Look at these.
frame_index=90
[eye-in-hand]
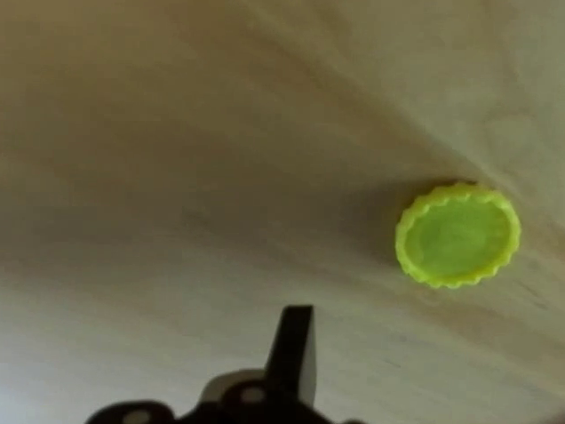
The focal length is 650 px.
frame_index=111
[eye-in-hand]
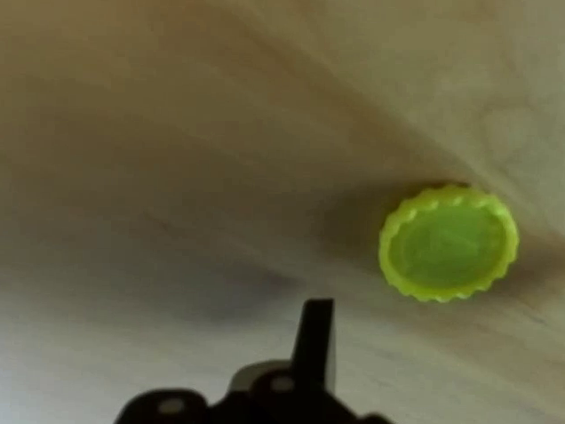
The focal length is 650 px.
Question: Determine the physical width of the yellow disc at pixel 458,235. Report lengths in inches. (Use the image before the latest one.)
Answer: 1.3

